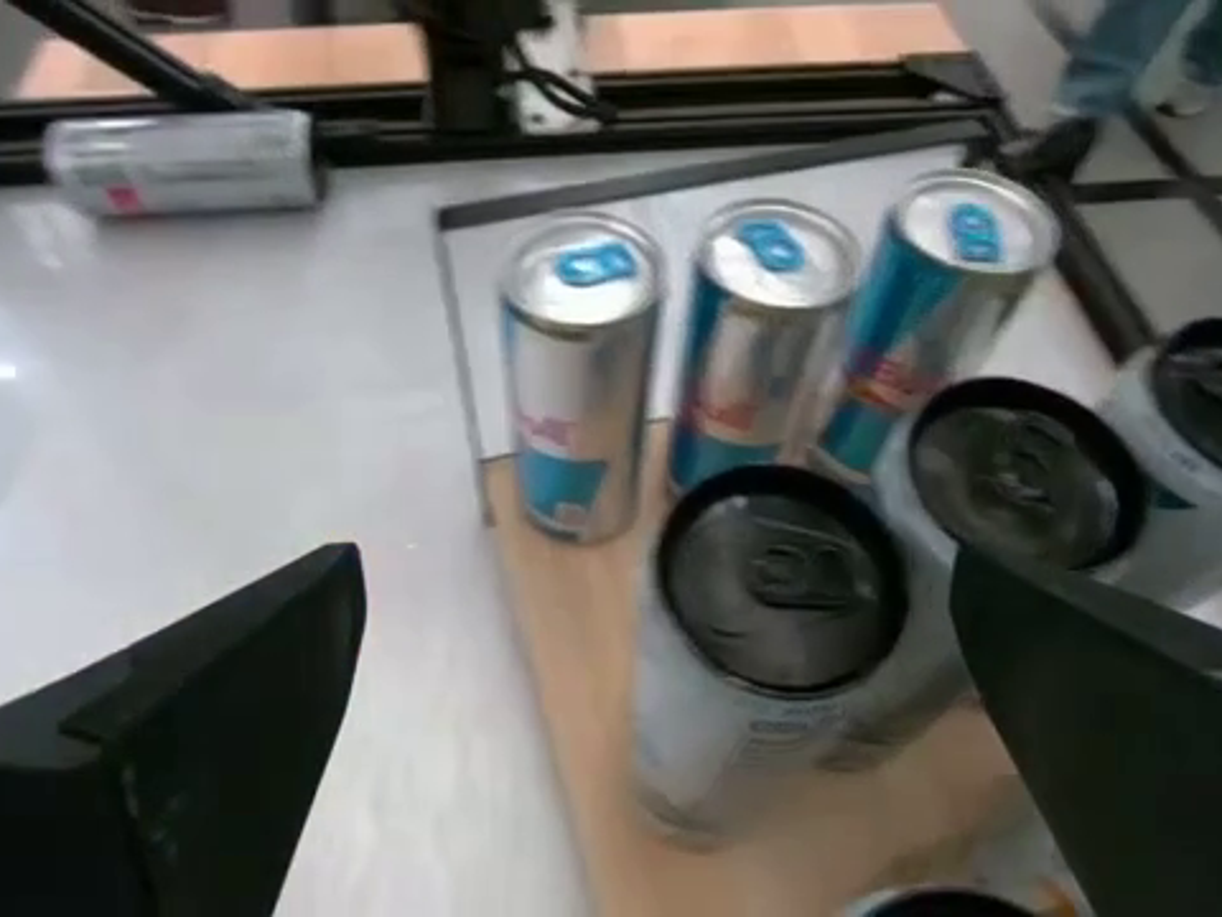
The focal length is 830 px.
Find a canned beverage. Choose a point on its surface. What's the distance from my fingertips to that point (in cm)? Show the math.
Where the fingertips would meet: at (658, 601), depth ≈ 10.9 cm
Canned beverage: at (775, 263), depth ≈ 25.8 cm
Ahead = object depth - fingertip depth = 25.8 - 10.9 = 14.9 cm
Right of the fingertips ≈ 5.1 cm
Down from the fingertips ≈ -7.9 cm
Total distance = √(ahead² + right² + down²) = √(14.9² + 5.1² + (-7.9)²) = 17.6 cm
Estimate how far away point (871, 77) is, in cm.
61.7
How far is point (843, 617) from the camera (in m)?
0.171
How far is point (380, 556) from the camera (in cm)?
40.0
